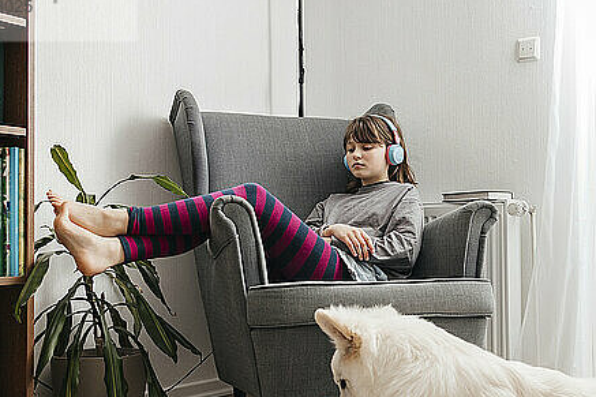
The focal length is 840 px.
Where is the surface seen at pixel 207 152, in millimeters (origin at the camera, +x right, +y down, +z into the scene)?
(-296, -153, 2792)

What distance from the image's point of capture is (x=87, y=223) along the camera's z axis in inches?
84.7

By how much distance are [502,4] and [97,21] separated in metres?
1.48

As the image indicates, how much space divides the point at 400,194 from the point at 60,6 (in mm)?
1246

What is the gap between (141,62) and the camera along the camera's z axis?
9.76 feet

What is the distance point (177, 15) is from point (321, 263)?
1.25 m

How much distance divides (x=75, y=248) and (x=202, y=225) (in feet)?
1.11

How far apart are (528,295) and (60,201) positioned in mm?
1660

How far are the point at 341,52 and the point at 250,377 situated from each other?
1.84 meters

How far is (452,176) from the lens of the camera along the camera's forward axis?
3.26 m

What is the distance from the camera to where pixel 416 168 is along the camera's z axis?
3371 mm

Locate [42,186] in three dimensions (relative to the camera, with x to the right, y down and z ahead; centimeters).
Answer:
(-78, -4, 261)

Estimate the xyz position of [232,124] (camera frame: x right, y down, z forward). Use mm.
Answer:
(-221, -250, 2874)

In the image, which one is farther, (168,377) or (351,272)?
(168,377)

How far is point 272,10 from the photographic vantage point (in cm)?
360

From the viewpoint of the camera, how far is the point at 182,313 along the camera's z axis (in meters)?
3.04

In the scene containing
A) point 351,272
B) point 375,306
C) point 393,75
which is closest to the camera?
point 375,306

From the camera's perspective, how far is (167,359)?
2953mm

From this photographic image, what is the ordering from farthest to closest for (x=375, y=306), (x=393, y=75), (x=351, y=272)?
1. (x=393, y=75)
2. (x=351, y=272)
3. (x=375, y=306)

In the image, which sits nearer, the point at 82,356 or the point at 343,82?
the point at 82,356

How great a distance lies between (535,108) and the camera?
10.0ft

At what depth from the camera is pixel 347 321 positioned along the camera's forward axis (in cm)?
179
